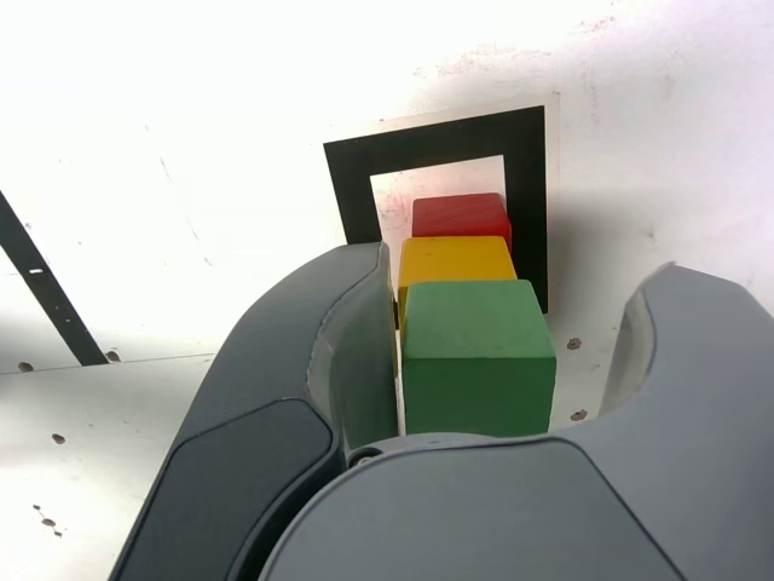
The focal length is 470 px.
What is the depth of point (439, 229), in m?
0.190
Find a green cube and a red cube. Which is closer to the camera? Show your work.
Green cube: pixel (492, 390), depth: about 11.9 cm
Red cube: pixel (472, 214), depth: about 19.9 cm
Depths: 11.9 < 19.9
Answer: green cube
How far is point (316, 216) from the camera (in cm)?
23.3
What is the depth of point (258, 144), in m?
0.216
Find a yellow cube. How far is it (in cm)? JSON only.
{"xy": [448, 257], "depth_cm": 16.9}
